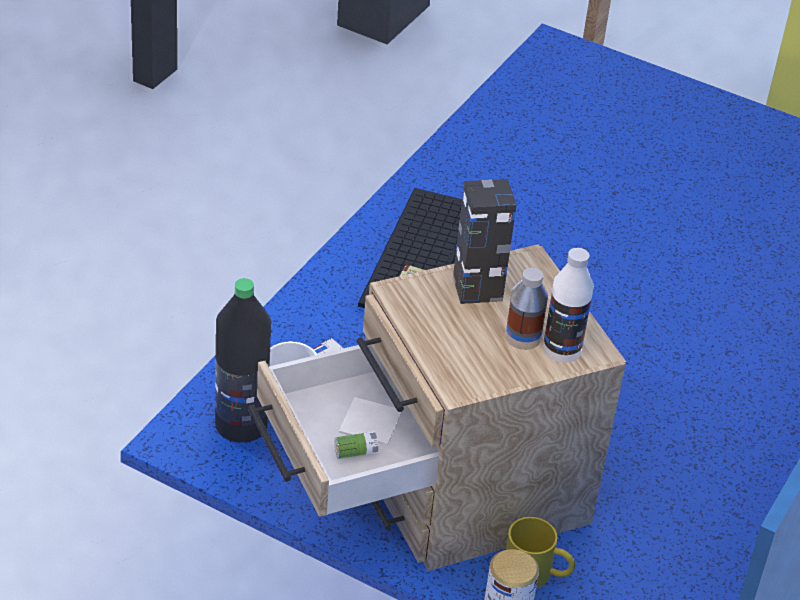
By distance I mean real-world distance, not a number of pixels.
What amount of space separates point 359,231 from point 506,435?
33.64 inches

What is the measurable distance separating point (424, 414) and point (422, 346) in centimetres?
10.5

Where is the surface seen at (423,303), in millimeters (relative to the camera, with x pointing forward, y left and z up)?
(2830, -36, -5)

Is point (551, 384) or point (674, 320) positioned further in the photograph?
point (674, 320)

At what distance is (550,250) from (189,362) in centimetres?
121.6

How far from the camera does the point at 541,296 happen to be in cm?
271.3

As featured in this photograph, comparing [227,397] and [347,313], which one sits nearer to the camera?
[227,397]

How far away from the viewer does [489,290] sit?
111.23 inches

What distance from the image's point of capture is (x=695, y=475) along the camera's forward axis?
3094mm

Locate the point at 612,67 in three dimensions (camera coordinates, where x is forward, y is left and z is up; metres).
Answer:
(3.979, -0.456, 0.499)

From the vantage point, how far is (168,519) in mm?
4033

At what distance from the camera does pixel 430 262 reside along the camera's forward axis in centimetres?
342.8

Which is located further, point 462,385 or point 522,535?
point 522,535

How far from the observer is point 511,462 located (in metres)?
2.80

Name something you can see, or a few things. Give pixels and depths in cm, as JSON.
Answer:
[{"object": "bottle", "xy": [240, 363], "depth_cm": 295.5}]

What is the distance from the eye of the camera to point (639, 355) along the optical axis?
3.30m

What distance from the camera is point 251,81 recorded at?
17.311 ft

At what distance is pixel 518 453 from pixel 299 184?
2256 mm
